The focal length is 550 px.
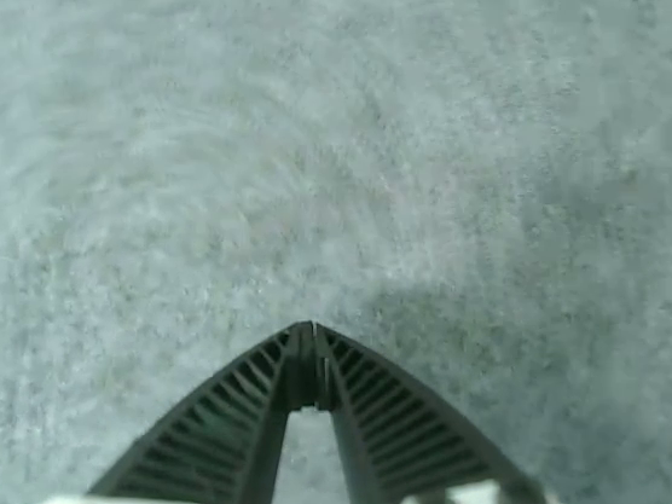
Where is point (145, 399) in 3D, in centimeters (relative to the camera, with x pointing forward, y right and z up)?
(16.6, -5.7, -4.4)

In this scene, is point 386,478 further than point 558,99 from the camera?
No

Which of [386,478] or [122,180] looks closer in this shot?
[386,478]

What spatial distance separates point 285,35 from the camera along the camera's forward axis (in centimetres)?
19.6

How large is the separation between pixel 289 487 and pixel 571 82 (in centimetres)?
15.8

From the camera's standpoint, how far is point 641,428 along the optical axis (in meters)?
0.157

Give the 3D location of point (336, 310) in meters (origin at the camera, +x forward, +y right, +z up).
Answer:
(0.171, 0.000, -0.018)

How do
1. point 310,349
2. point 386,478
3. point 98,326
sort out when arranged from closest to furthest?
1. point 386,478
2. point 310,349
3. point 98,326

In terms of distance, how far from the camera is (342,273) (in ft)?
0.571

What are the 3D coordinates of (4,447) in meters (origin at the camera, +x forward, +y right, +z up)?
(0.167, -0.099, -0.058)

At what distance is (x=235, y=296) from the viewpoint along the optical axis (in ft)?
0.568

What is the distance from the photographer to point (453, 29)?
19.4 cm

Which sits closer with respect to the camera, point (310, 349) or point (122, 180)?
point (310, 349)

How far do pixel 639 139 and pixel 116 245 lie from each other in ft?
0.573

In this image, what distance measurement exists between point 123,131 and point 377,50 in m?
0.093

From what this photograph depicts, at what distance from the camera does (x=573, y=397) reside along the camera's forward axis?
0.160 metres

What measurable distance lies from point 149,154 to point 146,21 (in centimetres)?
5.2

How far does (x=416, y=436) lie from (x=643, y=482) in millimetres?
99

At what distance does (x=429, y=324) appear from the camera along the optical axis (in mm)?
169

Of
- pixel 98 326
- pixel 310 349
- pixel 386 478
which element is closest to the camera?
pixel 386 478

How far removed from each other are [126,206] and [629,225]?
16.2 cm

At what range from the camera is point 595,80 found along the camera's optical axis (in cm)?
18.6

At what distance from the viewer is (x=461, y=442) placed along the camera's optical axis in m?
0.090
